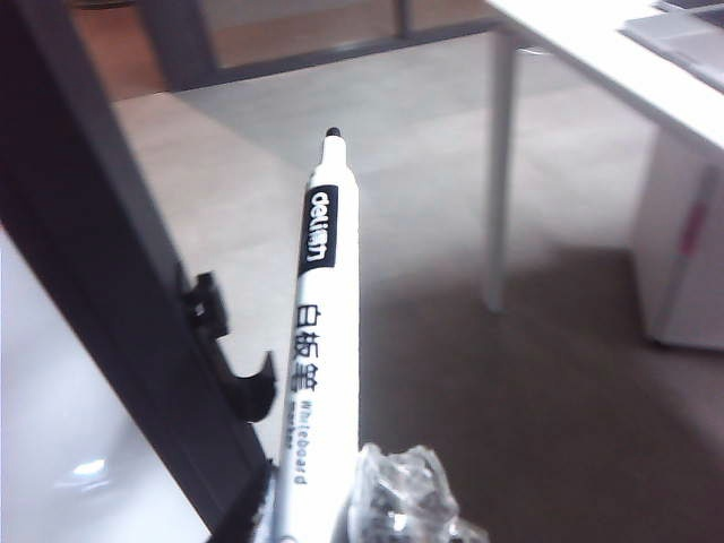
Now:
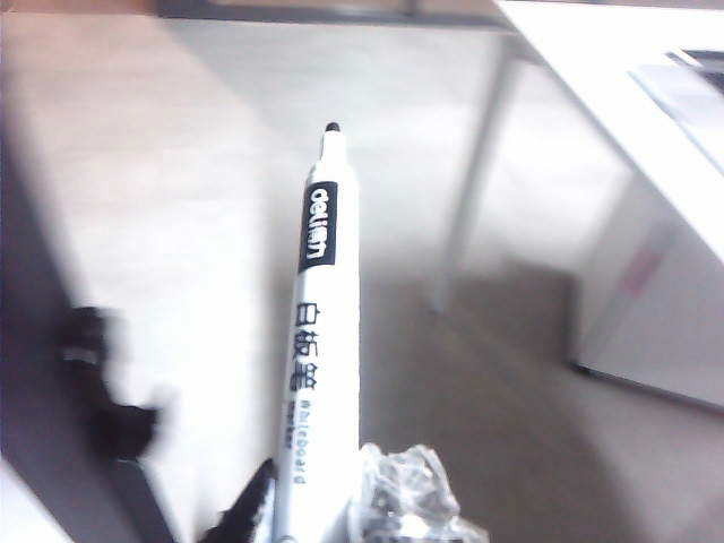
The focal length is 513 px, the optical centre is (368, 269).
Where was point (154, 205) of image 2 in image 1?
[201, 262]
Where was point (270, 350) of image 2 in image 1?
hidden
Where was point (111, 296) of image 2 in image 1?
hidden
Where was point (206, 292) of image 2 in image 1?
[263, 334]
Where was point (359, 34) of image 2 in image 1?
[361, 65]
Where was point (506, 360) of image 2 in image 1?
[572, 347]
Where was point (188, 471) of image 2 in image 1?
hidden
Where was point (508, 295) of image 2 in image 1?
[560, 283]
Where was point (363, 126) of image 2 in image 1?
[382, 149]
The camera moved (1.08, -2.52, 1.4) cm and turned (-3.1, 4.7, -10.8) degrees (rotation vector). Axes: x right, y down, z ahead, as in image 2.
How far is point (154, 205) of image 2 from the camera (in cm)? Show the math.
In image 1: (201, 262)
Lens distortion: small
With the camera's turn undone = (201, 262) rotated by (3.1, -4.7, 10.8) degrees = (160, 197)
Disparity in y = 197 - 205 = -8 px, too small to triangulate
Estimated depth ≈ 162.9 cm
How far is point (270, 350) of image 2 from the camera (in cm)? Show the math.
In image 1: hidden, so can't triangulate
Estimated depth ≈ 127.8 cm
